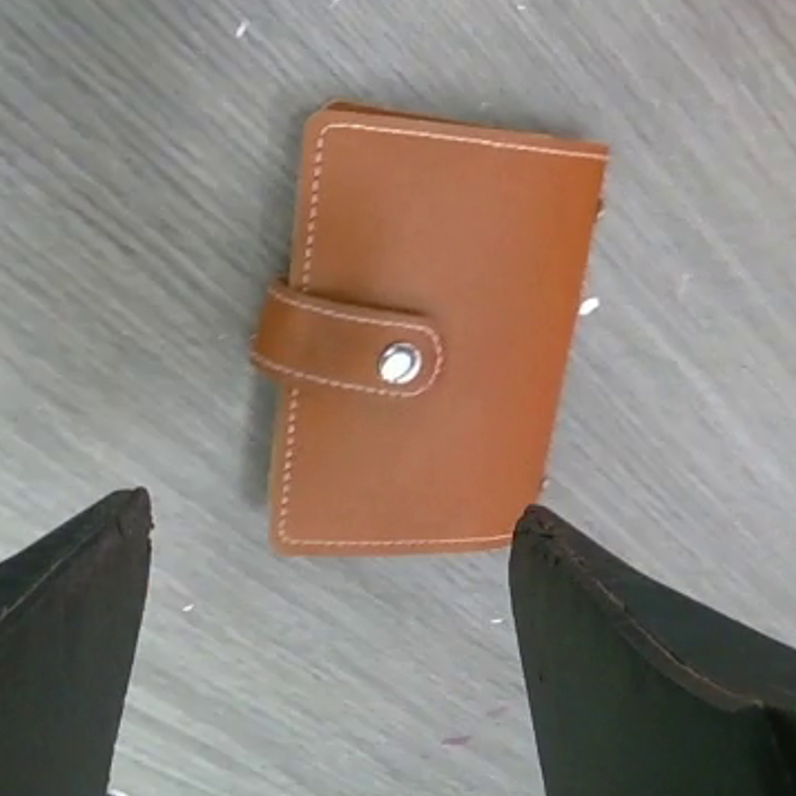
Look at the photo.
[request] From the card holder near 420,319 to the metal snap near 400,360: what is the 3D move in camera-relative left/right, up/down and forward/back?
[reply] Left 0.4cm, down 0.9cm, forward 0.1cm.
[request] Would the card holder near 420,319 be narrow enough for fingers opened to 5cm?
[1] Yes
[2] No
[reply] 2
